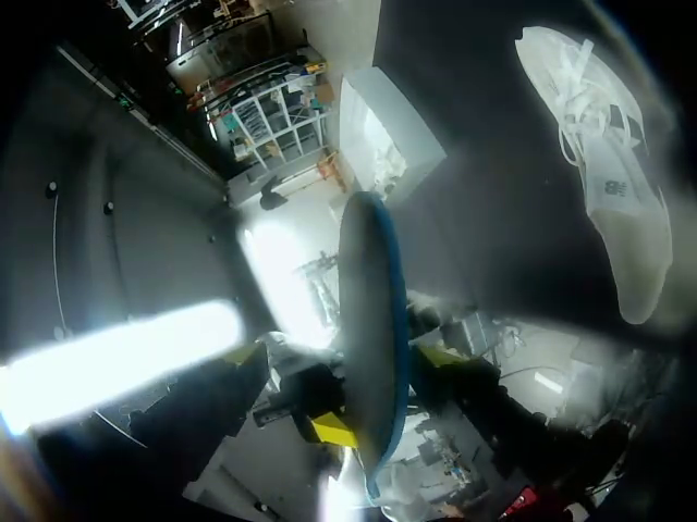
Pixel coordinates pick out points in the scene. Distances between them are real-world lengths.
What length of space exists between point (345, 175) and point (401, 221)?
3.965 m

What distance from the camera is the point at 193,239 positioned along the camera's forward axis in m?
3.278

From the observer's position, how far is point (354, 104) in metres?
0.444

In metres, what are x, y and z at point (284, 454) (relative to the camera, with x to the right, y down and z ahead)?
(-0.903, 3.071, 2.676)

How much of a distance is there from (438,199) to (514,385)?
2153mm

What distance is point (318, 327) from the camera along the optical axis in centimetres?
161.5

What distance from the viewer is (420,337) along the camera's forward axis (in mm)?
2094

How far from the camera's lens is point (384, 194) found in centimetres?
61.9

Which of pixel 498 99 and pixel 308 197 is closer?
pixel 498 99

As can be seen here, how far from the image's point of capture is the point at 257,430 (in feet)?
8.082

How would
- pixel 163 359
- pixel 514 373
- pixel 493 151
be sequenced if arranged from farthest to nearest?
1. pixel 514 373
2. pixel 163 359
3. pixel 493 151

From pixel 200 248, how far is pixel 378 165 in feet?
12.781

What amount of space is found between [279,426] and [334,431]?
156.35 inches

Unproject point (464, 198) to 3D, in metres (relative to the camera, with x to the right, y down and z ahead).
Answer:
(0.258, -0.136, 0.417)

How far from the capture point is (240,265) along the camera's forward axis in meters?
4.679

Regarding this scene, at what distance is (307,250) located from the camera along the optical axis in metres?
4.721

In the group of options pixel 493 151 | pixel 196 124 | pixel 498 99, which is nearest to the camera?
pixel 498 99

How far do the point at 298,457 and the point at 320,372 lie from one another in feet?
14.273

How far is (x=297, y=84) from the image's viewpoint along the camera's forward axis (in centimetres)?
257.5

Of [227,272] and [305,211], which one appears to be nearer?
[227,272]

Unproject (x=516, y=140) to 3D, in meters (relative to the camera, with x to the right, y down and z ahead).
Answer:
(0.247, -0.172, 0.216)

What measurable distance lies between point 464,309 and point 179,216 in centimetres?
404.6

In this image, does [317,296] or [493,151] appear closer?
[493,151]
